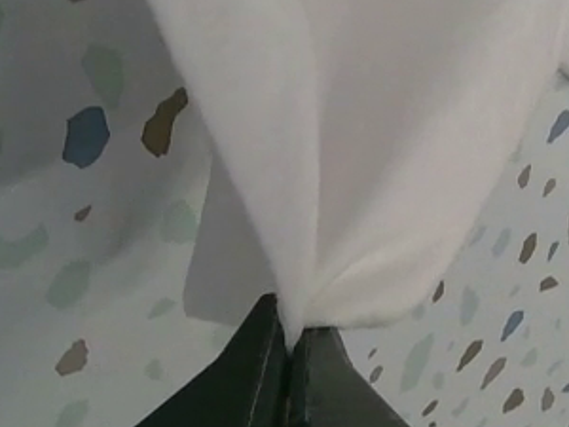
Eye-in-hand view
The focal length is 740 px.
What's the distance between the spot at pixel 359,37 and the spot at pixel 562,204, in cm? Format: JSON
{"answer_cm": 18.7}

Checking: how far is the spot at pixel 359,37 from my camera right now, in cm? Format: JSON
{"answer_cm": 21.3}

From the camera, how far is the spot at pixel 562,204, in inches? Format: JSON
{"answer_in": 13.9}

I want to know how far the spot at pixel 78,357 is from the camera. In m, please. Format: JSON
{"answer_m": 0.212}

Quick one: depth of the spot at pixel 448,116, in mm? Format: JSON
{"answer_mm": 209}

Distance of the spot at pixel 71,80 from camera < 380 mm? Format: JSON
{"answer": true}

